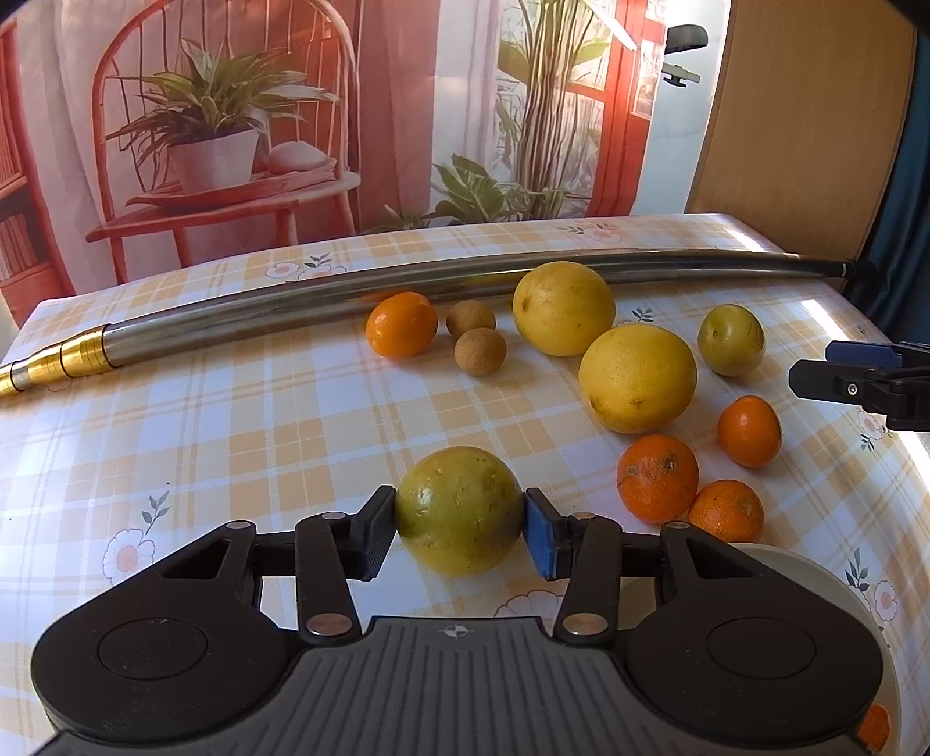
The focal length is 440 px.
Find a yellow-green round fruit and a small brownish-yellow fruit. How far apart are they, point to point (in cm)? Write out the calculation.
Yellow-green round fruit: pixel (460, 499), depth: about 12.9 cm
Small brownish-yellow fruit: pixel (482, 348), depth: about 22.7 cm
Offset in the image plane: about 5.7 cm
Depth offset = 22.7 - 12.9 = 9.8 cm
Straight-line distance = sqrt(offset in the image plane^2 + depth offset^2) = sqrt(5.7^2 + 9.8^2) = 11.3 cm
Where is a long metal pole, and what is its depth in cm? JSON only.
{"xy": [350, 295], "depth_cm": 25.6}
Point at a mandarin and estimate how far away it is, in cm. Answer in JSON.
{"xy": [747, 426], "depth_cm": 18.7}
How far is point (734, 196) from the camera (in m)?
0.532
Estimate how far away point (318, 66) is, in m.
0.450
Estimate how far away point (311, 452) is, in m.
0.196
